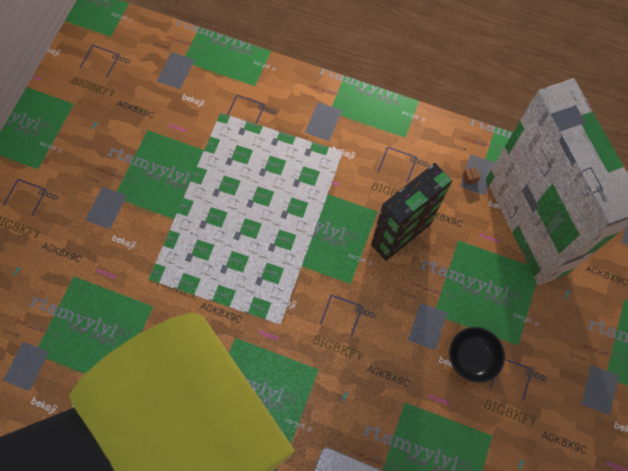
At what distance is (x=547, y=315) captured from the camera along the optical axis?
3.600ft

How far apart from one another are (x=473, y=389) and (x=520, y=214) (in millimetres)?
264

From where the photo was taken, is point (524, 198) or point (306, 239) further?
point (306, 239)

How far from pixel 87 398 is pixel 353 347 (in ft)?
2.24

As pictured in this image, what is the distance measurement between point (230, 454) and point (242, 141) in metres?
0.83

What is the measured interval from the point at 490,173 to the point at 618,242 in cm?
22.3

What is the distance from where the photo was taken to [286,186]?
45.58 inches

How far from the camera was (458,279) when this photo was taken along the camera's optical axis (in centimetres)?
111.3

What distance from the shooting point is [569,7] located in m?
2.19

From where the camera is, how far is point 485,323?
3.582ft

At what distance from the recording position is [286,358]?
1070 millimetres

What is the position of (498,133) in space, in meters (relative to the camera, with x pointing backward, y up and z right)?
(-1.195, 0.165, 0.298)

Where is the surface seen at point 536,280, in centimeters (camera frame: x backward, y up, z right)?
(-111.1, -6.8, 33.5)

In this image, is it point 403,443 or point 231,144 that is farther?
point 231,144

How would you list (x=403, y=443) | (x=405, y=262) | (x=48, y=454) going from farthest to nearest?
(x=405, y=262)
(x=403, y=443)
(x=48, y=454)

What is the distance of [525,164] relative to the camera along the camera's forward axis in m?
1.01

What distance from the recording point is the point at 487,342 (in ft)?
3.52

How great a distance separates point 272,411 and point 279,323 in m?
0.13

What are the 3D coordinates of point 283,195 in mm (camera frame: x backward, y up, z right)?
(-1152, 62, -47)

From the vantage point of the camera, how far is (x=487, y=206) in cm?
115.3

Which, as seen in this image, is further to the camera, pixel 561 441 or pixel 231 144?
pixel 231 144

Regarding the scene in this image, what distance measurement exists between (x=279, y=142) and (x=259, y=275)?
0.731 feet

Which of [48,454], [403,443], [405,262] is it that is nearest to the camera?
[48,454]
